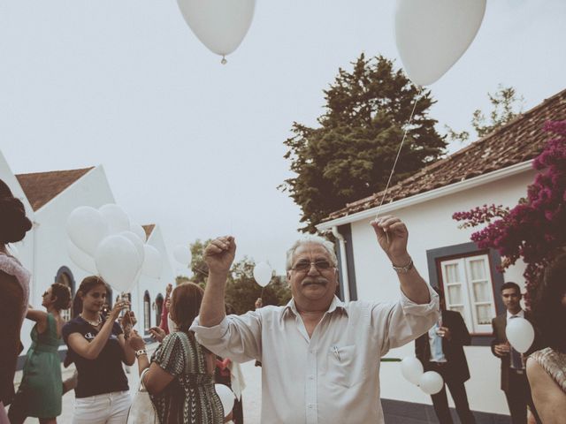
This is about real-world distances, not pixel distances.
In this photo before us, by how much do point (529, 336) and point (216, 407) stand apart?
2.88 m

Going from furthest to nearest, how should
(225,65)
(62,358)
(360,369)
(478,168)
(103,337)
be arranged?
1. (62,358)
2. (478,168)
3. (103,337)
4. (225,65)
5. (360,369)

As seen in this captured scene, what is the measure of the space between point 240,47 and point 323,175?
1477cm

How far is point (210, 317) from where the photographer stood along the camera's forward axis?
1.99 metres

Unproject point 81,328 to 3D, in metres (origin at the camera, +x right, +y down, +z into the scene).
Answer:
(-1.57, 0.91, 3.50)

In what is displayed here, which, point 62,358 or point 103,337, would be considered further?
point 62,358

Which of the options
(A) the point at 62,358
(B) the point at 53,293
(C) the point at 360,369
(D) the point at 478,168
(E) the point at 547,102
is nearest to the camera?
(C) the point at 360,369

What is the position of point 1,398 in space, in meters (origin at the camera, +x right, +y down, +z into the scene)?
(-1.07, 0.71, 1.71)

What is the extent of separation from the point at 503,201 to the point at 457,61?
4.04 m

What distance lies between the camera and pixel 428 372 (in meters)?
5.12

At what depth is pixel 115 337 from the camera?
3.65 m

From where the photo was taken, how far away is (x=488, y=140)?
27.2ft

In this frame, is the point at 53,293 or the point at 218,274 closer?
the point at 218,274

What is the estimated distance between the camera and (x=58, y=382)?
3754 millimetres

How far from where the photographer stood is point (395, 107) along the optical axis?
19281 millimetres

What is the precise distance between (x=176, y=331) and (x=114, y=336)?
112 centimetres

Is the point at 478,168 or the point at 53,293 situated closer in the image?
the point at 53,293

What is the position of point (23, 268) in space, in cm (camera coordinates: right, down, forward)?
(-108, 24, 186)

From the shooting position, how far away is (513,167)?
19.1ft

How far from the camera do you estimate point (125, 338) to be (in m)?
3.70

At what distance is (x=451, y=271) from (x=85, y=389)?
5.45 m

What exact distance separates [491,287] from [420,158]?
12.2 metres

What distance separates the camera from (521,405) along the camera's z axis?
4.87 meters
